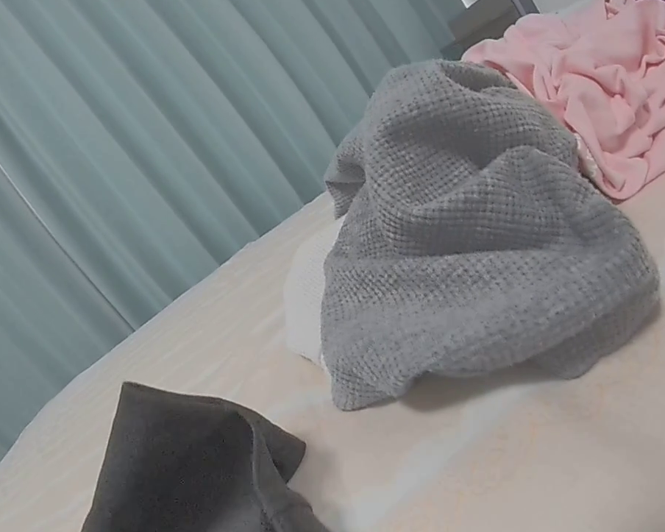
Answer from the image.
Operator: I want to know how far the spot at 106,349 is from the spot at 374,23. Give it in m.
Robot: 1.56 metres
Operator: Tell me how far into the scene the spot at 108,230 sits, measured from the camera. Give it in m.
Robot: 1.22 metres
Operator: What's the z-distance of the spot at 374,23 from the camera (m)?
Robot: 1.30 metres
